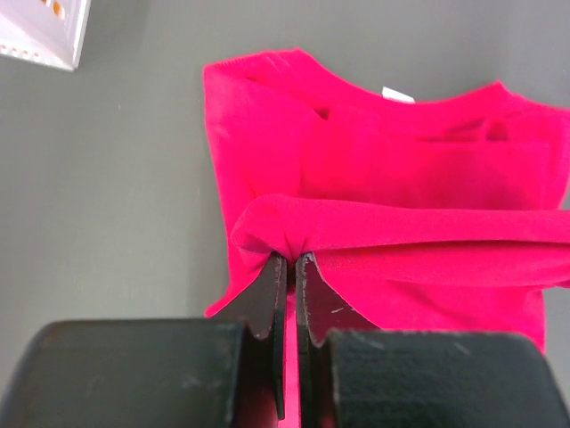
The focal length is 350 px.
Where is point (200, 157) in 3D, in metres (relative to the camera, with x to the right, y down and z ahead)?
(-0.061, -0.039, 0.238)

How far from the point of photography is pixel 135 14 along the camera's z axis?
230 millimetres

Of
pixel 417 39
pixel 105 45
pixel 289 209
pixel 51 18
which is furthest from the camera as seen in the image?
pixel 417 39

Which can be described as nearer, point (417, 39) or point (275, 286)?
point (275, 286)

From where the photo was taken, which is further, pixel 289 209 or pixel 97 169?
pixel 97 169

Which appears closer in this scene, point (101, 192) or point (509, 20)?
point (101, 192)

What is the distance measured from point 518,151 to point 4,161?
13.46 inches

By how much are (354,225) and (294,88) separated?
0.397ft

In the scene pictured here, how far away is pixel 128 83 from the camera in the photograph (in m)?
0.231

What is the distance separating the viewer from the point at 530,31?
0.846ft

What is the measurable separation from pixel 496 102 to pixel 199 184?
220 millimetres

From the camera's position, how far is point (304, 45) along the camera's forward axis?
24.1cm

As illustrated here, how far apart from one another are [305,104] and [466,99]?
0.119 m

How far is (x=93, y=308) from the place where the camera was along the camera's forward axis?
236 millimetres

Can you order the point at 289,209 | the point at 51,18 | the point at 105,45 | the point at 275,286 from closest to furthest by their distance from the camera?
the point at 275,286, the point at 289,209, the point at 51,18, the point at 105,45

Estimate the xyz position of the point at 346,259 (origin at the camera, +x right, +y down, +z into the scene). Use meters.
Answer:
(0.028, 0.022, 0.170)

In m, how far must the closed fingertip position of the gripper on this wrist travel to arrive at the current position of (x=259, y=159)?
0.091

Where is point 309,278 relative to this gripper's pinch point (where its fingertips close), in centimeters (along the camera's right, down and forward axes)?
(0.5, 0.1, -4.1)

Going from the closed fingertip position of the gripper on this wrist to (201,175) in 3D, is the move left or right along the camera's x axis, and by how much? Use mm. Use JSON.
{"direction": "left", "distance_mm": 61}

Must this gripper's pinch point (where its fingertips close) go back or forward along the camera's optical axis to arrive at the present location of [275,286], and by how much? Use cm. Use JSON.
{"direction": "back", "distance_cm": 4.7}

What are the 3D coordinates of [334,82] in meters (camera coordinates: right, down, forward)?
(0.031, -0.091, 0.240)

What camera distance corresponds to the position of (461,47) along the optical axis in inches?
9.96

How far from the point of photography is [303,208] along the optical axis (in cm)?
15.0

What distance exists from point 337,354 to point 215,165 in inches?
7.89

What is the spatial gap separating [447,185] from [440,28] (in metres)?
0.116

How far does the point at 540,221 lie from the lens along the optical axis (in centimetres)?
18.0

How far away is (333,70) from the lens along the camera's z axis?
24.4 centimetres
